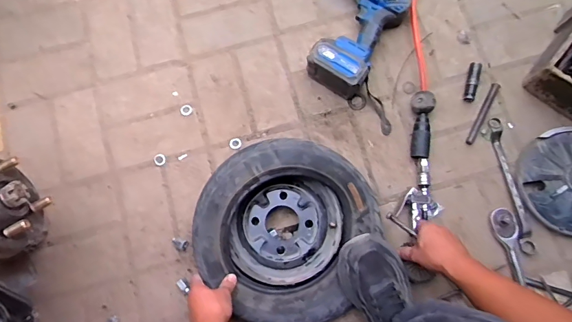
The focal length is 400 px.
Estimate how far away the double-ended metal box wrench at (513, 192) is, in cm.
76.2
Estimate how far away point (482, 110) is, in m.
0.793
